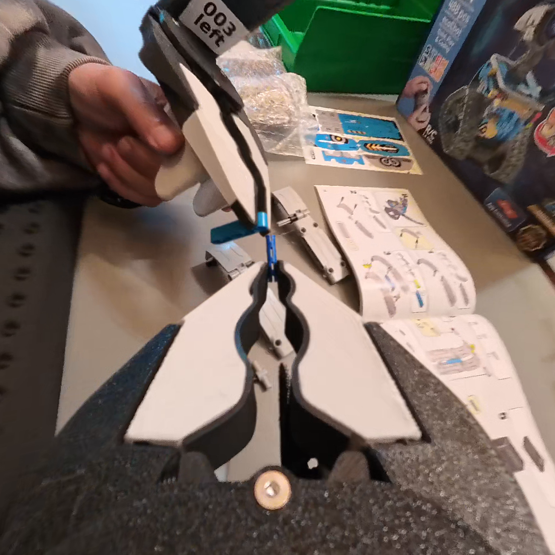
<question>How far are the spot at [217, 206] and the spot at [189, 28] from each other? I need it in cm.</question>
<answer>12.7 centimeters</answer>
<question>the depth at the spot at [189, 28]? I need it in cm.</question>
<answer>22.2 centimeters</answer>
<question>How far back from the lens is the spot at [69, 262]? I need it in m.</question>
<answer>0.244 meters</answer>
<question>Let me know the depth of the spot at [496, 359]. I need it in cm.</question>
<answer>26.9 centimeters</answer>
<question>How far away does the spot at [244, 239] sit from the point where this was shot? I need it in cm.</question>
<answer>30.4 centimeters</answer>
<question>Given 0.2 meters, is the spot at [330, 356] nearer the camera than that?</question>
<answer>Yes</answer>
